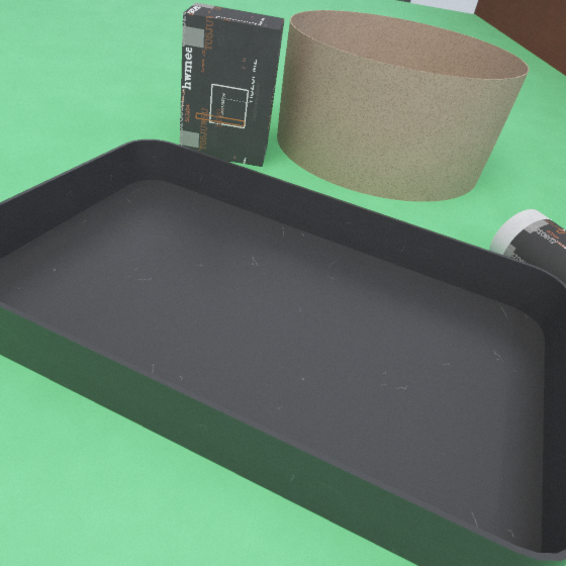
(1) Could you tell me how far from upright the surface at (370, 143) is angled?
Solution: about 2 deg
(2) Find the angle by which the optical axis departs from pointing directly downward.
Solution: about 53 deg
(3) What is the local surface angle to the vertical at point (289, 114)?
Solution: about 2 deg
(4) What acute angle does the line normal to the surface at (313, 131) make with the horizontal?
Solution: about 2 deg
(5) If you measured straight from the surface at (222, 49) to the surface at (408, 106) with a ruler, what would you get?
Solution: about 0.17 m
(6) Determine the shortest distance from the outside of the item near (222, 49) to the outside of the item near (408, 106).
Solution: about 0.01 m
